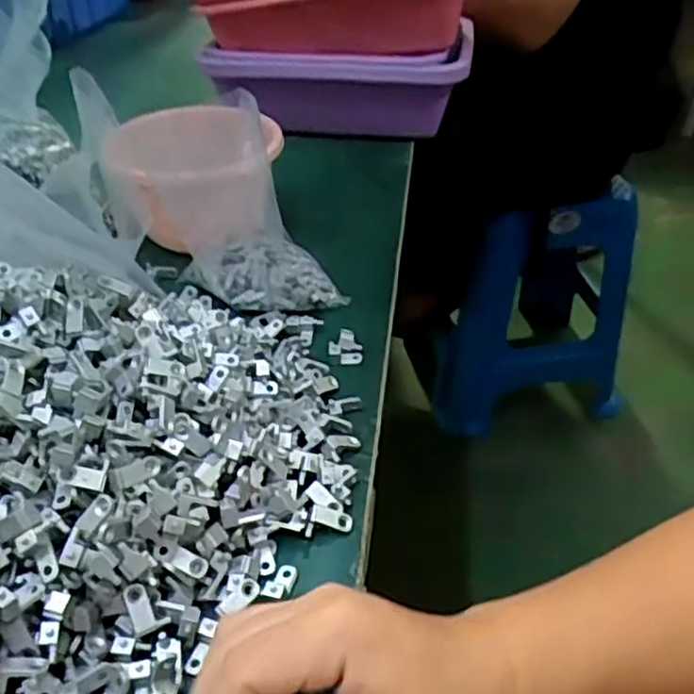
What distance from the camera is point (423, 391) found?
4.988 feet

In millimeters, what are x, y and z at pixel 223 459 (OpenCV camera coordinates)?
(-64, 59, 365)

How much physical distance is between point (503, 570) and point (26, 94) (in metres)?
0.967

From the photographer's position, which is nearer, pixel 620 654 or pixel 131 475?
pixel 620 654

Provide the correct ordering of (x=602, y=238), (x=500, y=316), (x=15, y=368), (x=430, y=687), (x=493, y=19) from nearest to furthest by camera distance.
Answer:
1. (x=430, y=687)
2. (x=15, y=368)
3. (x=493, y=19)
4. (x=602, y=238)
5. (x=500, y=316)

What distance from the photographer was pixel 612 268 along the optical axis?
122.4cm

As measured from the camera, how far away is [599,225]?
1141 mm

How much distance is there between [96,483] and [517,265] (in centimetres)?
113.3

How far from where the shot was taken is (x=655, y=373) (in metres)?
1.342

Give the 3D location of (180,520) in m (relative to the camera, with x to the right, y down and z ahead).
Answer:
(-0.079, 0.083, 0.333)

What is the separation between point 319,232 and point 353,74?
161 millimetres

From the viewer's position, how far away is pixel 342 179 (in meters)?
0.708

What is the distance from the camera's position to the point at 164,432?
1.194 ft

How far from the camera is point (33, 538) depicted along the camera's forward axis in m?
0.309

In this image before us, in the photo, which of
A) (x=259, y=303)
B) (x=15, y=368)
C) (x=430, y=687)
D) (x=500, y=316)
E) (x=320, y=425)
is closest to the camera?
(x=430, y=687)

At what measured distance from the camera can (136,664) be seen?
0.312 meters

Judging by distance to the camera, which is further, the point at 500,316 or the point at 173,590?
the point at 500,316

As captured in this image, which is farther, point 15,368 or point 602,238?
point 602,238

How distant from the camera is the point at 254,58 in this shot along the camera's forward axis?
678 millimetres

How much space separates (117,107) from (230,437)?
1.141 m

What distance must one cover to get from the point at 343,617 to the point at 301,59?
55.3 cm

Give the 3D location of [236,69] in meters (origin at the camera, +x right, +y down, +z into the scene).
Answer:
(-0.111, -0.278, 0.701)

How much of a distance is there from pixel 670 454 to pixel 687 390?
0.453 feet
